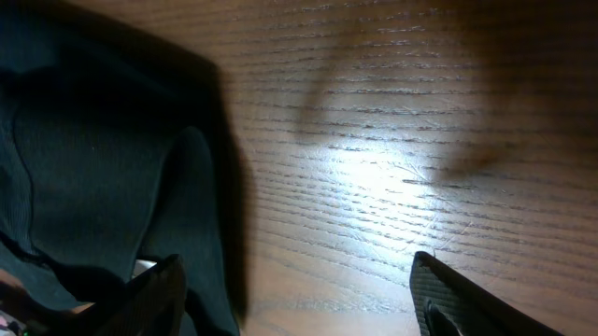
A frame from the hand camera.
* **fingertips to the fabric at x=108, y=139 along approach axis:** 5cm
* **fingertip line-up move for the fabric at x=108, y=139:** 8cm to the left, 3cm up
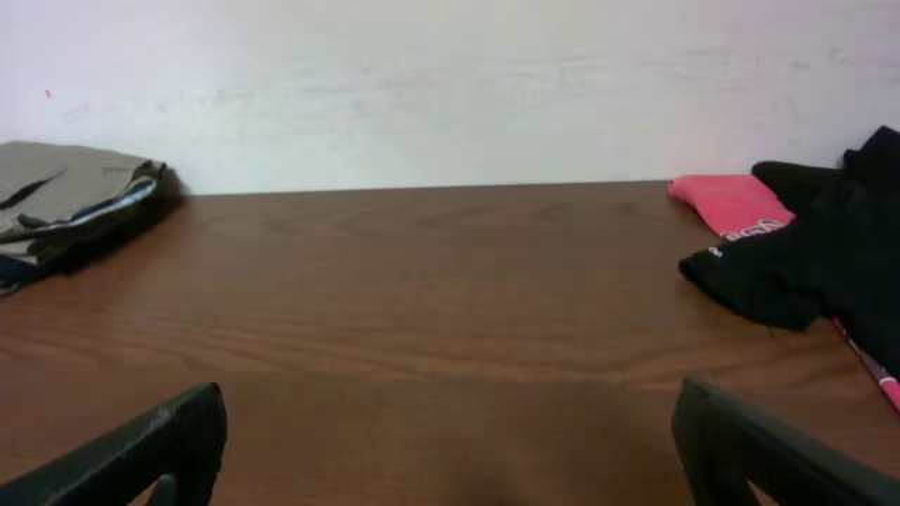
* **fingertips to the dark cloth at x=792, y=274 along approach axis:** 24cm
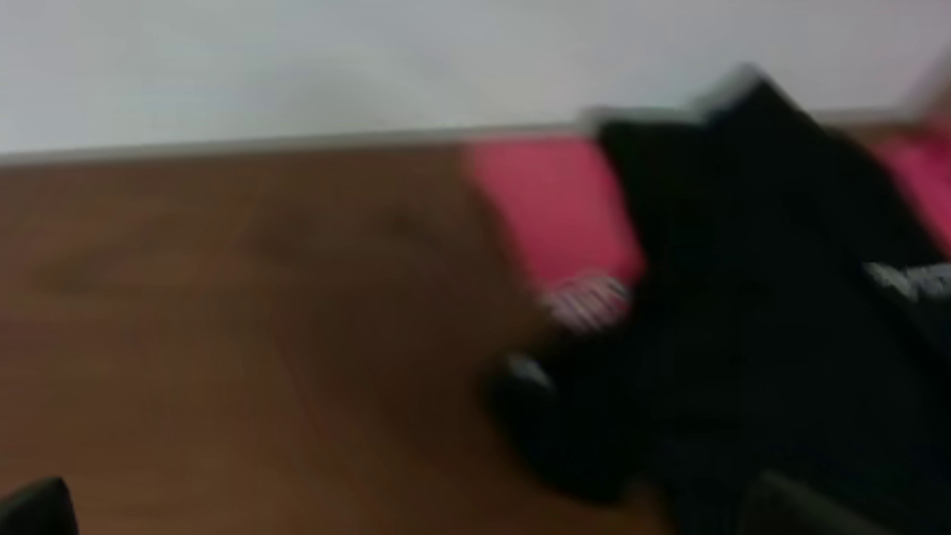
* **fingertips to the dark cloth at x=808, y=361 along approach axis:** 30cm
